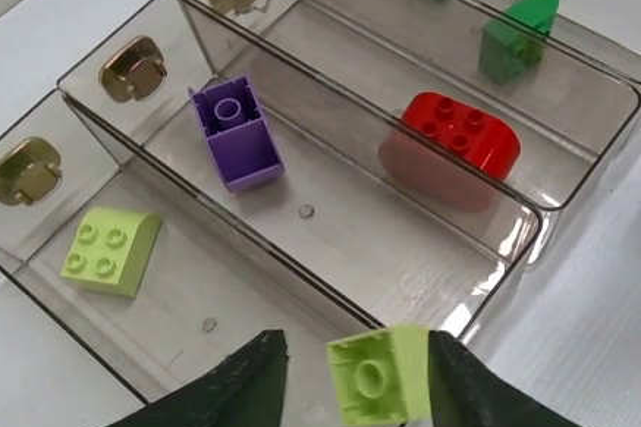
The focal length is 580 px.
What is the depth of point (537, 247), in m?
0.279
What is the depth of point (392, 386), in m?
0.191
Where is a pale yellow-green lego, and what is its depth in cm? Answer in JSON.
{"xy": [379, 374], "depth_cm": 19.3}
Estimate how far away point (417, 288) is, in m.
0.290
